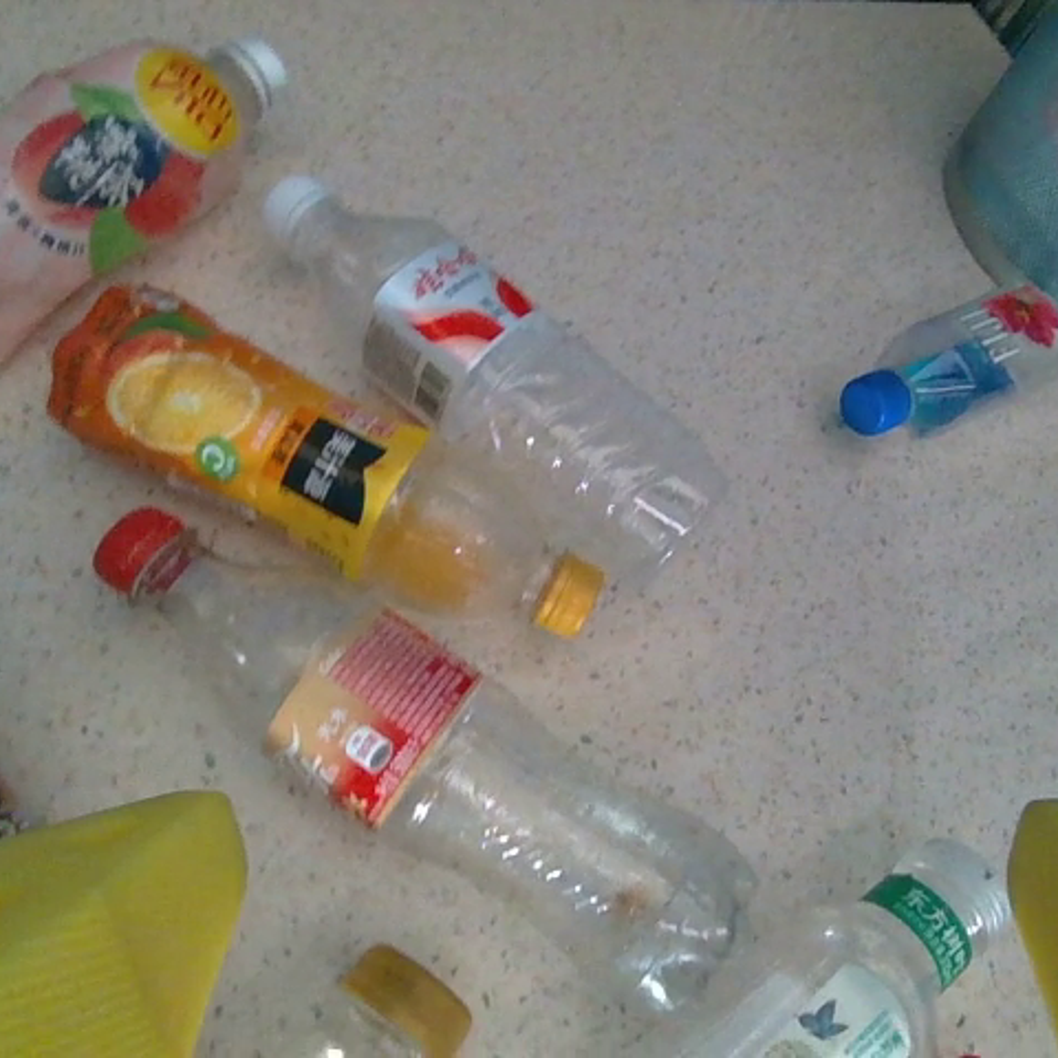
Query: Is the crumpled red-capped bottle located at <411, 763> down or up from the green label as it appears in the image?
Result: up
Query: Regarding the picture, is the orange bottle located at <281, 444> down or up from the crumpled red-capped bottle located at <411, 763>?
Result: up
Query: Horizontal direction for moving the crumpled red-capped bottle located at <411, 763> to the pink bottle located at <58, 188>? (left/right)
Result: left
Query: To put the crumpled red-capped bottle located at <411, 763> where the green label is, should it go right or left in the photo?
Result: right
